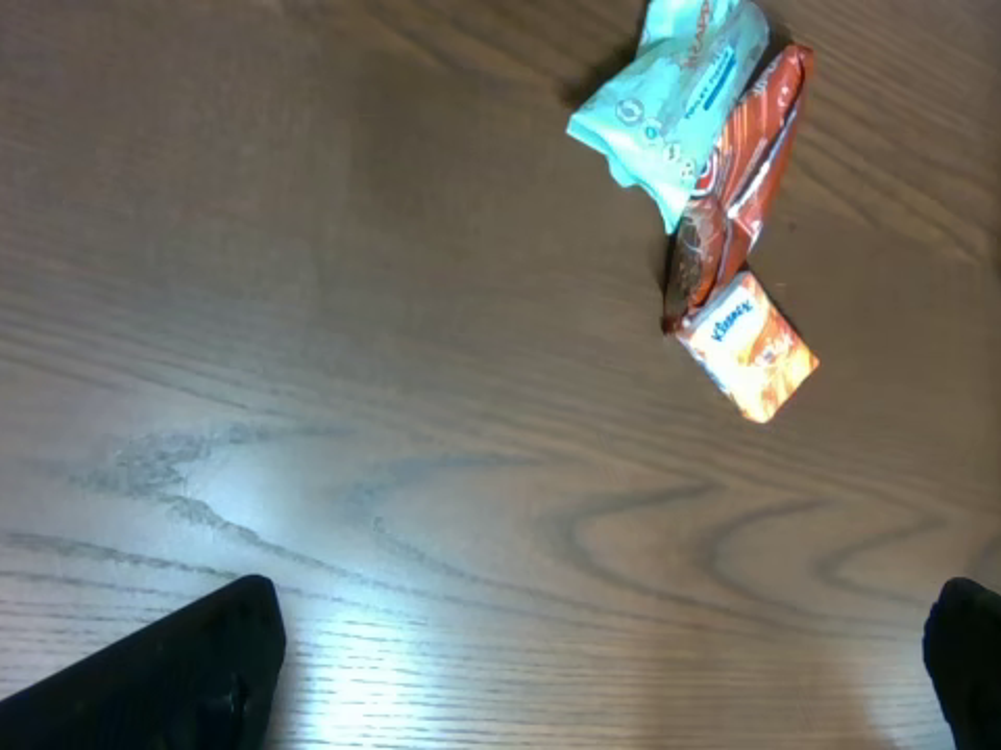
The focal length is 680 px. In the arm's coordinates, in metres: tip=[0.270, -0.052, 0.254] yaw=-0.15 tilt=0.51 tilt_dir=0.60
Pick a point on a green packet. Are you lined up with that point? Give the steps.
Green packet: pixel (649, 121)
Going straight down, the gripper lands at: (397, 386)
Gap right in the picture: about 0.118 m
Gap up in the picture: about 0.131 m
Picture right, in the arm's axes = (cos(yaw), sin(yaw)) = (cos(-0.15), sin(-0.15)) = (0.989, -0.149)
Picture up, in the arm's axes = (-sin(yaw), cos(yaw)) = (0.149, 0.989)
Move = gap right * picture right + gap up * picture up = 0.118 * (0.989, -0.149) + 0.131 * (0.149, 0.989) = (0.136, 0.112) m
Goal = tip + move = (0.270, -0.052) + (0.136, 0.112) = (0.406, 0.060) m
Distance to move = sqrt(0.136^2 + 0.112^2) = 0.176 m
Lined up (within 0.02 m)? 0.176 >= 0.02, so no
